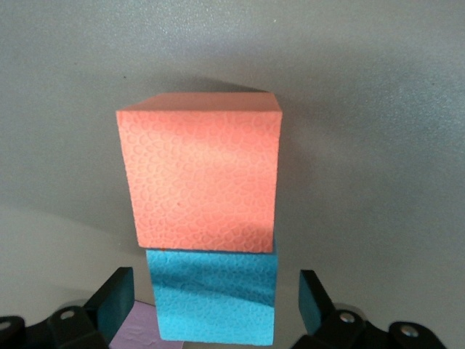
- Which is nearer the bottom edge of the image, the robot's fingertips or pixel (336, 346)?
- pixel (336, 346)
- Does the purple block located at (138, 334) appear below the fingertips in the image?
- yes
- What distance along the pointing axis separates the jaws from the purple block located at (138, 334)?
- roughly 33 mm
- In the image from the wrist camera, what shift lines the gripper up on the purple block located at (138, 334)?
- left by 59 mm and down by 54 mm
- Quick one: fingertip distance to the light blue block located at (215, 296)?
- roughly 32 mm
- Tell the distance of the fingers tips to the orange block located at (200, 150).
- roughly 94 mm
